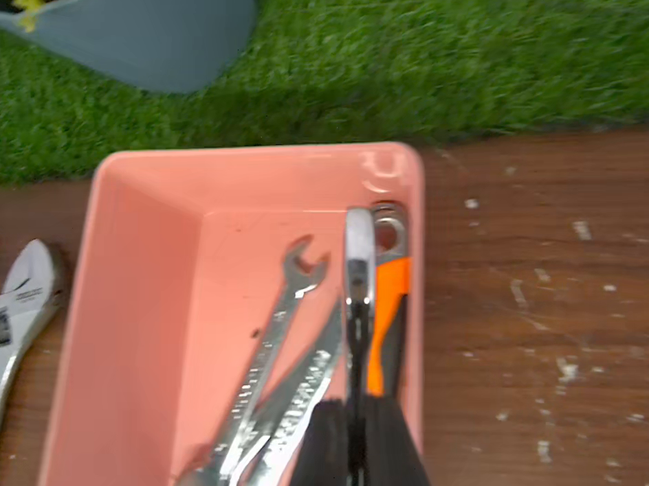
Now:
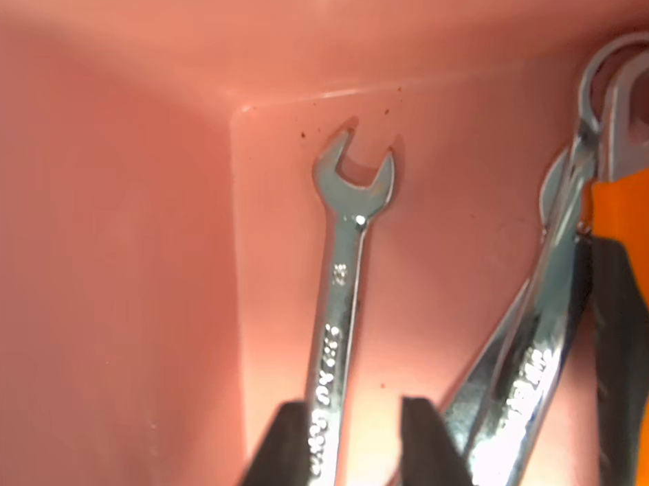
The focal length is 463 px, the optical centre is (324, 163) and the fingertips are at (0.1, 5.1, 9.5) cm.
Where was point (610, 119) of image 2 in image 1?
[371, 242]
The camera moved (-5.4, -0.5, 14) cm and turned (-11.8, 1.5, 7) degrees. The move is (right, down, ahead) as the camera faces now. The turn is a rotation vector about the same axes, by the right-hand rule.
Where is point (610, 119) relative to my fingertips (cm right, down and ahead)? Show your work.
In image 1: (371, 242)
Lens distortion: small
Without the rotation = (371, 242) rotated by (11.8, -1.5, -7) degrees = (362, 141)
Parallax in x = 362 - 610 = -248 px
Pixels from centre = 362 - 324 = 38 px
Depth = (focal length * move right - pixels from centre * move ahead) / parallax = (463 * (-5.4) - 38 * 14) / (-248) = (-2500.2 - 532) / (-248) = -3032.2 / (-248) = 12.2 cm
Right of the camera = (x - centre x) * depth / focal length = (610 - 324) * 12.2 / 463 = 7.5 cm
Down from the camera = (y - centre y) * depth / focal length = (119 - 163) * 12.2 / 463 = -1.2 cm
Offset = (right, down, depth) - fingertips = (7.5, -1.2, 12.2) - (0.1, 5.1, 9.5) = (7.4, -6.3, 2.7) cm
Between the fingers? no
